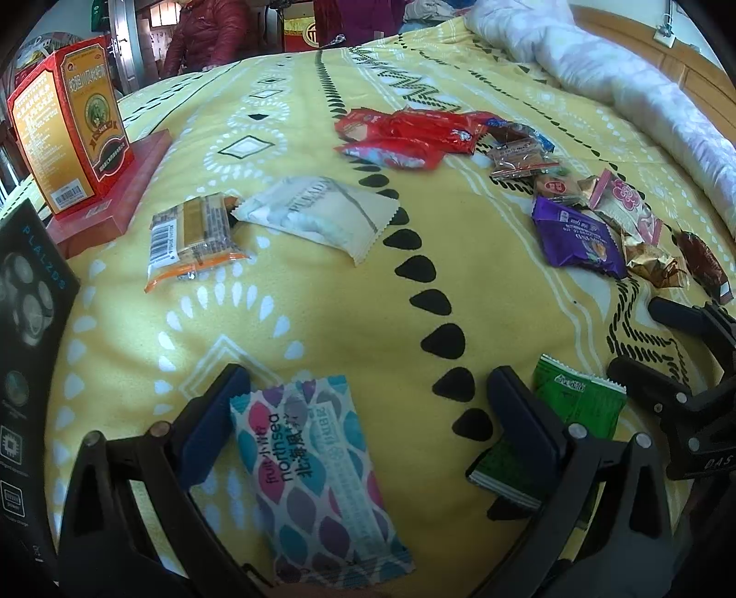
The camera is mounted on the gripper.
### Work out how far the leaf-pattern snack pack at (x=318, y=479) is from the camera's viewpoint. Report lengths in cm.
6.8 cm.

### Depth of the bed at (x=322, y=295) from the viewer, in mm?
117 mm.

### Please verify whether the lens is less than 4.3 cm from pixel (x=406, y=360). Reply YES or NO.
NO.

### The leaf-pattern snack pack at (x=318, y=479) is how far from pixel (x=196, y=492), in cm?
4.5 cm.

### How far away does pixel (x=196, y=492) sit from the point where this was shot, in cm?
6.5 cm.

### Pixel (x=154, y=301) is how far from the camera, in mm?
107 mm.

